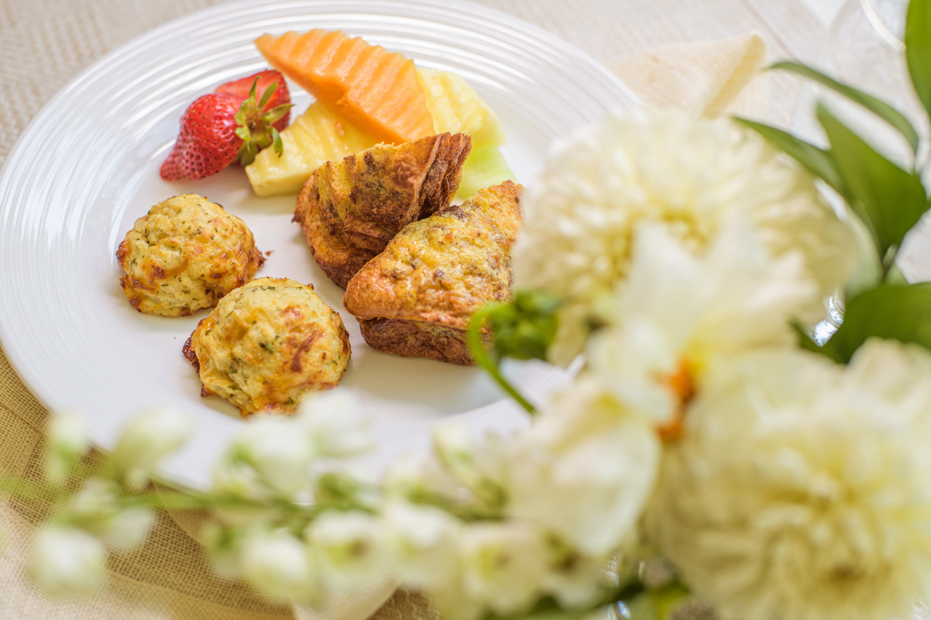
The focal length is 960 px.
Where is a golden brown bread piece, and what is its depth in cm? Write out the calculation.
Position in the image: (437, 276)
Endpoints: (370, 345), (521, 189)
Span in pixels = √((521 - 370)² + (345 - 189)²) = 217 px
Real span ≈ 7.1 cm
Distance = focal length × real span / span in pixels = 960 × 7.1 / 217 = 31.4 cm
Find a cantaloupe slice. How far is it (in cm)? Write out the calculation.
Position in the image: (354, 82)
Endpoints: (263, 35), (434, 130)
Span in pixels = √((434 - 263)² + (130 - 35)²) = 196 px
Real span ≈ 7.4 cm
Distance = focal length × real span / span in pixels = 960 × 7.4 / 196 = 36.2 cm
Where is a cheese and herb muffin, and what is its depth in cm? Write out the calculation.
Position in the image: (270, 347)
Endpoints: (190, 360), (348, 334)
Span in pixels = √((348 - 190)² + (360 - 334)²) = 160 px
Real span ≈ 5.0 cm
Distance = focal length × real span / span in pixels = 960 × 5.0 / 160 = 30.0 cm
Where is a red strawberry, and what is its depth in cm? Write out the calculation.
Position in the image: (229, 127)
Endpoints: (161, 174), (287, 87)
Span in pixels = √((287 - 161)² + (174 - 87)²) = 153 px
Real span ≈ 5.6 cm
Distance = focal length × real span / span in pixels = 960 × 5.6 / 153 = 35.1 cm
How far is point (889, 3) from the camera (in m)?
0.239
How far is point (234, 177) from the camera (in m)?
0.362
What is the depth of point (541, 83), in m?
0.378
